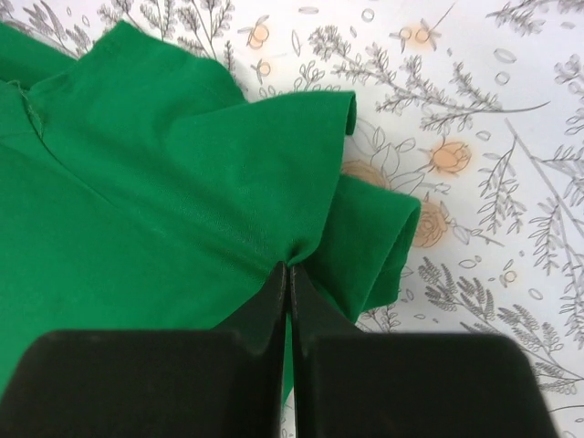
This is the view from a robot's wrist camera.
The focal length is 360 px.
> How far is the spot at (203, 229) from where the picture was taken? Tell me briefly.
Approximately 7.0 inches.
> distance from camera to the spot at (173, 365)? Tell me briefly.
Depth: 1.3 inches.
> distance camera the spot at (213, 68)
Tell me briefly.
The camera is 7.8 inches from the spot at (213, 68).
> Tell me how far into the scene the spot at (455, 264) sits, measured from the camera. Tell me briefly.
Roughly 7.9 inches from the viewpoint.
> Camera-to-spot at (192, 44) range? Tell me briefly.
Maybe 8.4 inches.
